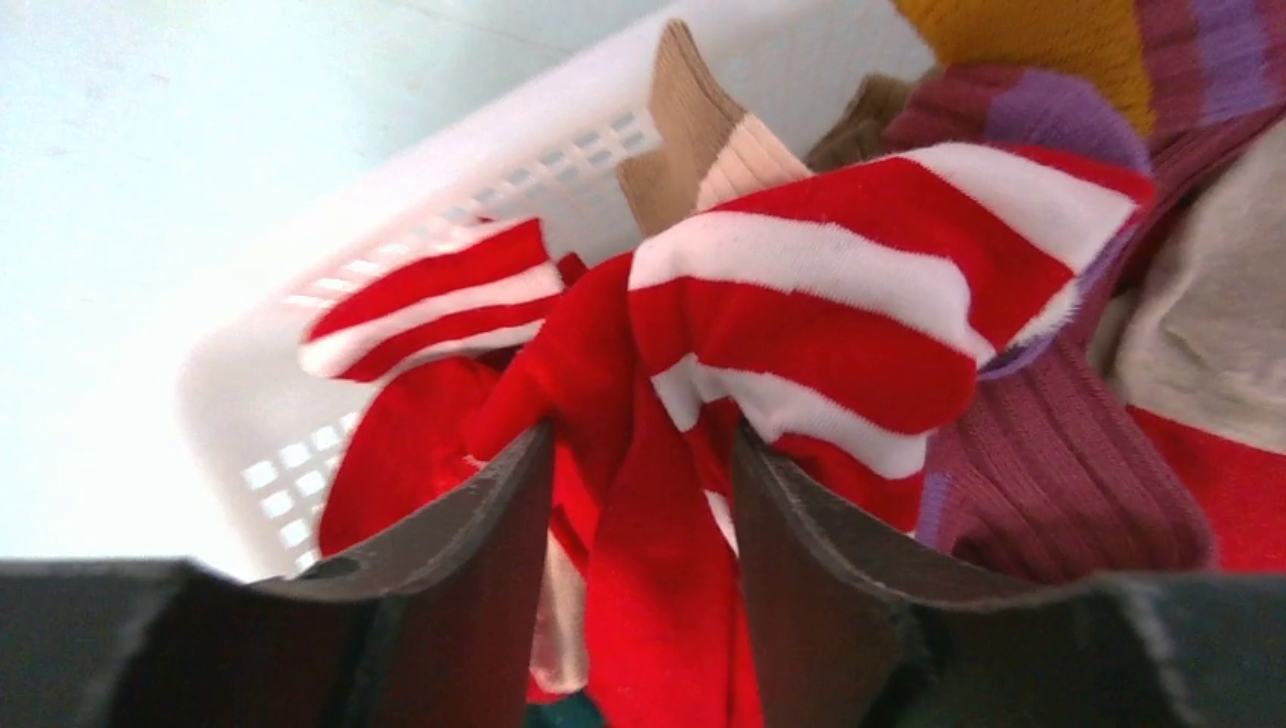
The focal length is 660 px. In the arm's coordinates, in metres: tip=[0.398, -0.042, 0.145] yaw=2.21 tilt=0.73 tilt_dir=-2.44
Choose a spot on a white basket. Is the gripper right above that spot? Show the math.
White basket: pixel (523, 160)
Spot straight below the gripper: (641, 438)
Offset right in the image ≈ -0.030 m
Offset up in the image ≈ 0.065 m
Image right, in the arm's axes = (cos(yaw), sin(yaw)) = (cos(2.21), sin(2.21)) = (-0.597, 0.803)
Image up, in the arm's axes = (-sin(yaw), cos(yaw)) = (-0.803, -0.597)
Move = offset right · image right + offset up · image up = -0.030 · (-0.597, 0.803) + 0.065 · (-0.803, -0.597) = (-0.034, -0.063) m
Target = tip + move = (0.398, -0.042) + (-0.034, -0.063) = (0.364, -0.105) m
Distance to move = √((-0.034)² + (-0.063)²) = 0.072 m
Lined up (within 0.02 m)? 0.072 ≥ 0.02, so no
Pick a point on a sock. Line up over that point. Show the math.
Sock: pixel (1203, 342)
Spot straight below the gripper: (641, 438)
Offset right in the image ≈ 0.132 m
Offset up in the image ≈ 0.022 m
Image right, in the arm's axes = (cos(yaw), sin(yaw)) = (cos(2.21), sin(2.21)) = (-0.597, 0.803)
Image up, in the arm's axes = (-sin(yaw), cos(yaw)) = (-0.803, -0.597)
Move = offset right · image right + offset up · image up = 0.132 · (-0.597, 0.803) + 0.022 · (-0.803, -0.597) = (-0.096, 0.093) m
Target = tip + move = (0.398, -0.042) + (-0.096, 0.093) = (0.302, 0.051) m
Distance to move = √((-0.096)² + 0.093²) = 0.134 m
Lined up already (within 0.02 m)? 0.134 ≥ 0.02, so no
